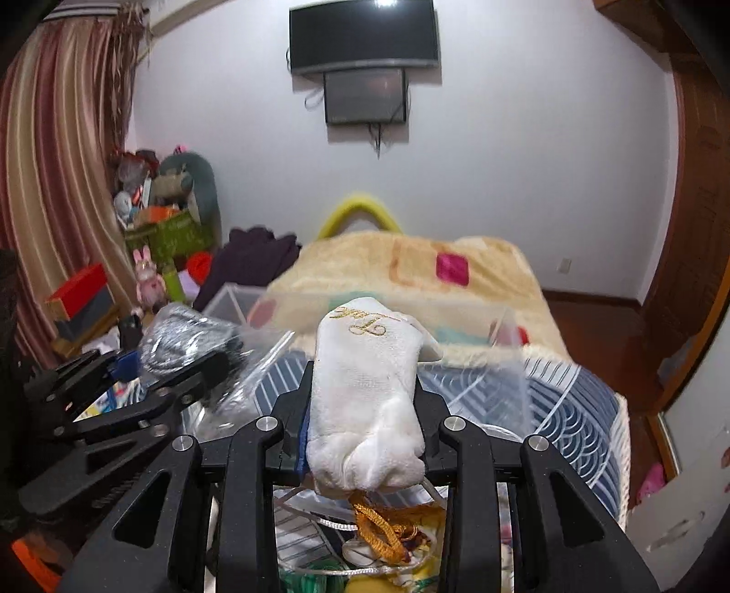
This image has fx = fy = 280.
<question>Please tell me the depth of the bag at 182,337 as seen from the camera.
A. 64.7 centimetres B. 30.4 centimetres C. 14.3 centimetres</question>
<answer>C</answer>
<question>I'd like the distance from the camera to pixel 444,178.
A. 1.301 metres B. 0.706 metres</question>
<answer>A</answer>
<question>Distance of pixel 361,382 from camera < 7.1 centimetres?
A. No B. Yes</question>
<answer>A</answer>
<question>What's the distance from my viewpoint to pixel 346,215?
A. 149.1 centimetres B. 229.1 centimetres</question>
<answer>A</answer>
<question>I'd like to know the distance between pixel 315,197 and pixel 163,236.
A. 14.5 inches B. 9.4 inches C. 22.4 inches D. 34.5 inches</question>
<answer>D</answer>
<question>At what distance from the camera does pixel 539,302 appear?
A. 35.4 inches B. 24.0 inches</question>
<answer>B</answer>
